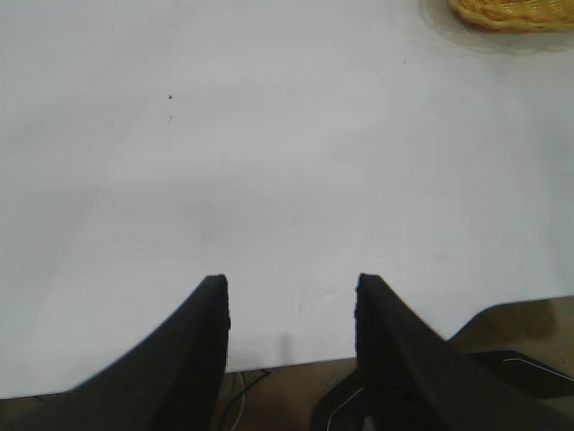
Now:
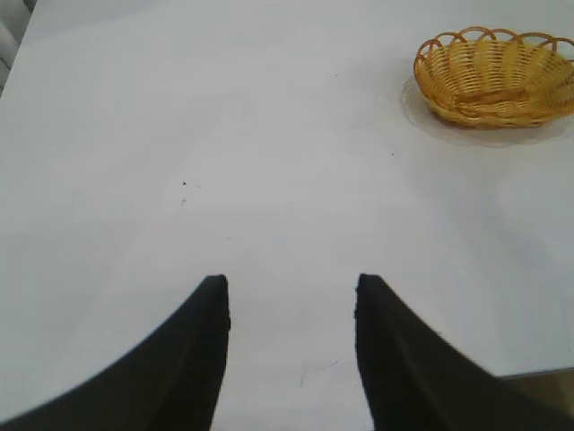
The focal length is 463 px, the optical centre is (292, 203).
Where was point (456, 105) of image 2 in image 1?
[482, 5]
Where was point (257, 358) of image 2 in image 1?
[256, 285]
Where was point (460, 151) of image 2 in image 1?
[480, 59]
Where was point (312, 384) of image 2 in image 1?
[310, 311]
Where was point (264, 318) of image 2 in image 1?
[262, 244]
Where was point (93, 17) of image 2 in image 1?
out of view
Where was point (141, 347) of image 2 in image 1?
on the gripper
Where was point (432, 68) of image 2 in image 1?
out of view
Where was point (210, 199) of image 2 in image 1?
[203, 114]
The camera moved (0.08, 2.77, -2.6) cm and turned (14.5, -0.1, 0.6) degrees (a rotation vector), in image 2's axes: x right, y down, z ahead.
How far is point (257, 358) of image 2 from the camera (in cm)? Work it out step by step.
In image 1: (256, 285)
Lens distortion: small
Corrected for the turn = (256, 285) rotated by (-14.5, 0.1, -0.6) degrees = (255, 415)
Parallax in y = 415 - 358 = 57 px
Pixels from centre = 415 - 203 = 212 px
Depth = (focal length * move down - pixels from centre * move ahead) / parallax = (463 * 2.77 - 212 * (-2.6)) / 57 = (1282.51 - (-551.2)) / 57 = 1833.71 / 57 = 32.2 cm
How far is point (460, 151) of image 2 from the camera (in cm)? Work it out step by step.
In image 1: (480, 59)
Lens distortion: small
Corrected for the turn = (480, 59) rotated by (-14.5, 0.1, -0.6) degrees = (472, 179)
Parallax in y = 179 - 151 = 28 px
Pixels from centre = 179 - 203 = -24 px
Depth = (focal length * move down - pixels from centre * move ahead) / parallax = (463 * 2.77 - (-24) * (-2.6)) / 28 = (1282.51 - 62.4) / 28 = 1220.11 / 28 = 43.6 cm
